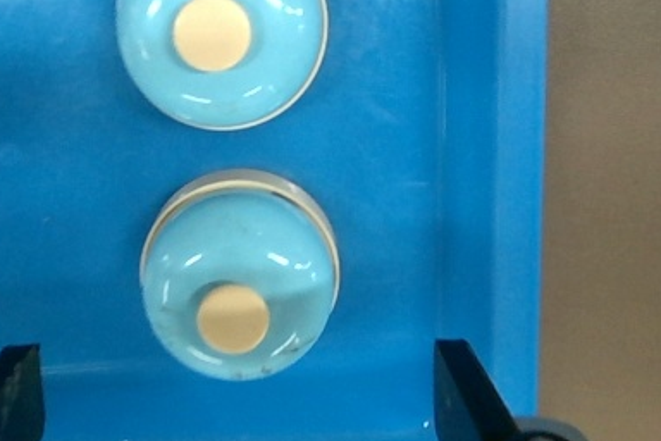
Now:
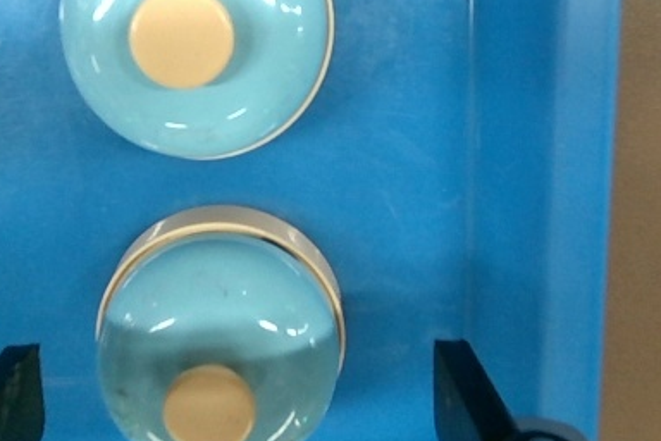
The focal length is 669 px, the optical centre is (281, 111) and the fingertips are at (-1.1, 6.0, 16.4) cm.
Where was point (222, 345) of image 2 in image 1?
[243, 272]
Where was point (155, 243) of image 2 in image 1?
[188, 197]
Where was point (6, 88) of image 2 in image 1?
[67, 76]
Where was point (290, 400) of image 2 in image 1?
[295, 318]
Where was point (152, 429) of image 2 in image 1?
[187, 339]
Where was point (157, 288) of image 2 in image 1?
[191, 229]
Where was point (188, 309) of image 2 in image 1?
[215, 245]
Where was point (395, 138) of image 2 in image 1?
[377, 113]
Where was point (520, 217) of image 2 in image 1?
[474, 177]
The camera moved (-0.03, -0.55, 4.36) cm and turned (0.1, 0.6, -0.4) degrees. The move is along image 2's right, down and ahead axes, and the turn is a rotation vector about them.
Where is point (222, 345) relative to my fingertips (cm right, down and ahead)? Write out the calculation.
Same point in image 1: (243, 272)
Lens distortion: small
Corrected for the turn = (243, 272) rotated by (-0.1, -0.6, 0.4) degrees = (235, 273)
Disparity in y = 273 - 345 = -72 px
Pixels from centre = 273 - 111 = 162 px
Depth = (focal length × move down - pixels from centre × move ahead) / disparity = (669 × (-0.55) - 162 × 4.36) / (-72) = (-367.95 - 706.32) / (-72) = -1074.27 / (-72) = 14.9 cm
Right of the camera = (x - centre x) × depth / focal length = (222 - 281) × 14.9 / 669 = -1.3 cm
Down from the camera = (y - centre y) × depth / focal length = (345 - 111) × 14.9 / 669 = 5.2 cm
Offset = (right, down, depth) - fingertips = (-1.3, 5.2, 14.9) - (-1.1, 6.0, 16.4) = (-0.2, -0.8, -1.5) cm
Would closing now pinch that exact spot? yes
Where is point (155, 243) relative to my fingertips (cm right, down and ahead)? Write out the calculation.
Same point in image 1: (188, 197)
Lens distortion: small
Corrected for the turn = (188, 197) rotated by (-0.1, -0.6, 0.4) degrees = (180, 198)
Disparity in y = 198 - 243 = -45 px
Pixels from centre = 198 - 111 = 87 px
Depth = (focal length × move down - pixels from centre × move ahead) / disparity = (669 × (-0.55) - 87 × 4.36) / (-45) = (-367.95 - 379.32) / (-45) = -747.27 / (-45) = 16.6 cm
Right of the camera = (x - centre x) × depth / focal length = (155 - 281) × 16.6 / 669 = -3.1 cm
Down from the camera = (y - centre y) × depth / focal length = (243 - 111) × 16.6 / 669 = 3.3 cm
Offset = (right, down, depth) - fingertips = (-3.1, 3.3, 16.6) - (-1.1, 6.0, 16.4) = (-2.0, -2.7, 0.2) cm
Would closing now pinch that exact spot? no
